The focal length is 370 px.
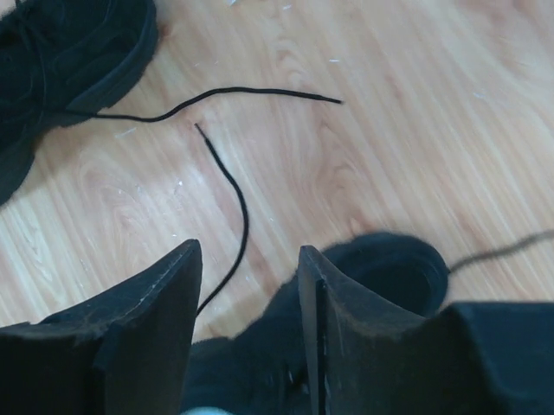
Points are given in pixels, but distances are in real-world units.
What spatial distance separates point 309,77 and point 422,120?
10.5 cm

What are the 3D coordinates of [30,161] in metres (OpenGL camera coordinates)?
(-0.233, 0.044, -0.340)

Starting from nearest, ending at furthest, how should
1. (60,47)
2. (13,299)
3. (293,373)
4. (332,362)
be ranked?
1. (332,362)
2. (293,373)
3. (60,47)
4. (13,299)

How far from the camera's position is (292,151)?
330mm

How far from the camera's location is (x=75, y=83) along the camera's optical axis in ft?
0.948

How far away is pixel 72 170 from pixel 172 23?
0.546 ft

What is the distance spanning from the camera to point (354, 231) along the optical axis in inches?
12.87

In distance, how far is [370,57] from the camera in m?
0.325

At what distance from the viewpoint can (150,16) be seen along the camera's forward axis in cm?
30.5

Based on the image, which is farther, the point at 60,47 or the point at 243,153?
the point at 243,153

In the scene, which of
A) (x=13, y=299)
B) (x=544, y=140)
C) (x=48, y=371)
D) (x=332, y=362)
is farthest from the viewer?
(x=13, y=299)

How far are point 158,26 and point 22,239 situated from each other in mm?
240

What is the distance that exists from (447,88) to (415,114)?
1.36 inches

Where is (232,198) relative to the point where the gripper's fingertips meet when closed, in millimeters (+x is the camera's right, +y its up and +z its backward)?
(-29, 25, -184)

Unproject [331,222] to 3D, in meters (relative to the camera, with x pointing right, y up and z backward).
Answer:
(0.047, -0.013, -0.328)

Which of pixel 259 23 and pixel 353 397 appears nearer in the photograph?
pixel 353 397

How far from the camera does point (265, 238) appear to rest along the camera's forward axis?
331 mm

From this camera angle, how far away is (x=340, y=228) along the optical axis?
32.8 cm

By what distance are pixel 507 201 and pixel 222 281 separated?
0.837ft

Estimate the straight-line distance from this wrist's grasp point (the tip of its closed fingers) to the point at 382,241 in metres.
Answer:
0.171

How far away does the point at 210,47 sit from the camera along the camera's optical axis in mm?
334

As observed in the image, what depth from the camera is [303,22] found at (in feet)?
1.079

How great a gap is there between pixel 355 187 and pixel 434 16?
16.2cm

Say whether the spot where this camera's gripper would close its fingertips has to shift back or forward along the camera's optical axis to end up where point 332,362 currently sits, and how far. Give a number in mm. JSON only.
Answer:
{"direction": "back", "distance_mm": 76}

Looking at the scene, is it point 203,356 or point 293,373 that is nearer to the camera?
point 293,373

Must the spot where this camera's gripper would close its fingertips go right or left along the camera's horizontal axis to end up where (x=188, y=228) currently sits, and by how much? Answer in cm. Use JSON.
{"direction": "left", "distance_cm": 6.9}

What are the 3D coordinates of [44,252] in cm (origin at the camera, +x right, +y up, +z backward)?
(-22.2, -4.3, -34.4)
